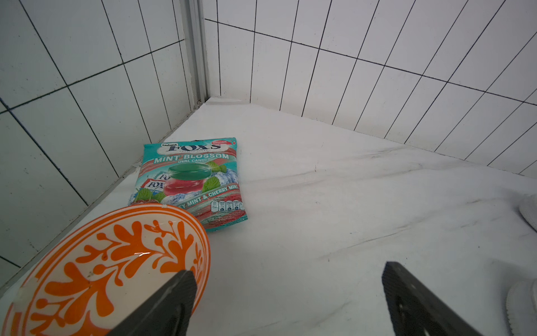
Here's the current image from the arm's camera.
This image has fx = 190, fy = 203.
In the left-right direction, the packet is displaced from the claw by 0.11 metres left.
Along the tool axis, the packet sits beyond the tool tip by 0.14 metres.
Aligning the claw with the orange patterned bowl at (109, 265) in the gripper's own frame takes 0.14 metres left and 0.05 metres down.
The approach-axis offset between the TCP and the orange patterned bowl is 0.04 metres.
